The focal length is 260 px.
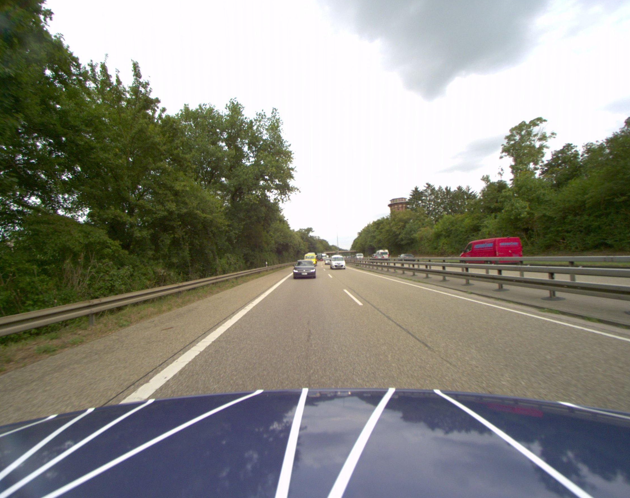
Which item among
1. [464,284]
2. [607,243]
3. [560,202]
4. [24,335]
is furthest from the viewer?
[560,202]

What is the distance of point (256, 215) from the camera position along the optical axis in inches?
1124

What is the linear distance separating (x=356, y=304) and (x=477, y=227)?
39.3 m

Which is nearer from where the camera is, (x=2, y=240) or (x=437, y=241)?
(x=2, y=240)

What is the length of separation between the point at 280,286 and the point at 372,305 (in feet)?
26.5

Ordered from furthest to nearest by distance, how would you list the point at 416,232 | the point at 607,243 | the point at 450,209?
1. the point at 450,209
2. the point at 416,232
3. the point at 607,243

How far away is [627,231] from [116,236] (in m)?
34.8

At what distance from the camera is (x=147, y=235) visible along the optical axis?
13.2 meters

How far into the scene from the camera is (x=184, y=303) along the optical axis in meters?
9.21

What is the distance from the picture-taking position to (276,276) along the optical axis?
23.7 m

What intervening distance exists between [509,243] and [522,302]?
41.2 ft

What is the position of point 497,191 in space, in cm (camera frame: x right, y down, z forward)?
(2534, -788, 3718)

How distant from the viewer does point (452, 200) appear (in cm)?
7527

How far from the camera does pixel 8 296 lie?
655cm

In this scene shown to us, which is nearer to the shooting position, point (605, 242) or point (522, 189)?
point (605, 242)

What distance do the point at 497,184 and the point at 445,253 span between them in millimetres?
13621

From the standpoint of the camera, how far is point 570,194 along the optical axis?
2532cm

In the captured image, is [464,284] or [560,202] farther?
[560,202]

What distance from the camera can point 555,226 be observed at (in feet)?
84.9

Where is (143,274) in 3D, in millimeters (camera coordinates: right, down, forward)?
(-8502, 1256, 12260)

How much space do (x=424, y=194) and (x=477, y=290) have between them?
71115 millimetres

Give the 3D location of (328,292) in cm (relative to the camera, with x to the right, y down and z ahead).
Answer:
(58, 207, 1209)

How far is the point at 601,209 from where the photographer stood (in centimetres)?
2198
